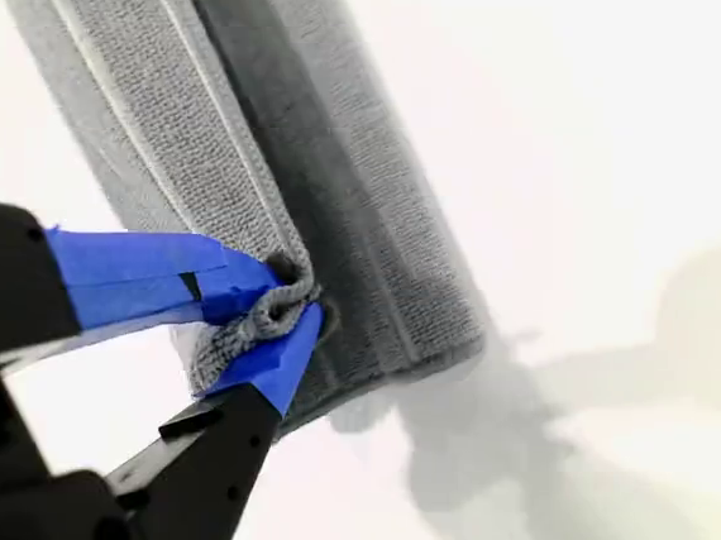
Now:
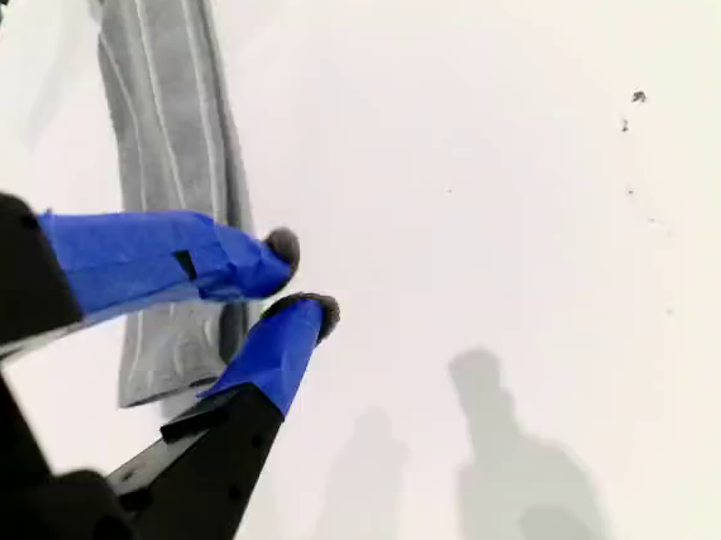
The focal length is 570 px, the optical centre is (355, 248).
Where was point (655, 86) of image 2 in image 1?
out of view
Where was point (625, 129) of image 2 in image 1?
out of view
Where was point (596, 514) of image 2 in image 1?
out of view
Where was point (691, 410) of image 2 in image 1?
out of view
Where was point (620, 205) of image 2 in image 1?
out of view
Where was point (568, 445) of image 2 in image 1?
out of view
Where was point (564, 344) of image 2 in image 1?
out of view
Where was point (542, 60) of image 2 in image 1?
out of view
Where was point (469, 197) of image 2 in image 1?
out of view
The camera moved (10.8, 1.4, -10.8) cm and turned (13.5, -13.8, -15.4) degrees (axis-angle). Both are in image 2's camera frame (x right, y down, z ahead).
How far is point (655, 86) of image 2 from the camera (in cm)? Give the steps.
Same point in image 1: out of view, so can't triangulate
Depth by eye: about 17.4 cm
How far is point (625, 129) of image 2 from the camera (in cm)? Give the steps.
Same point in image 1: out of view, so can't triangulate
Depth by eye: about 17.8 cm
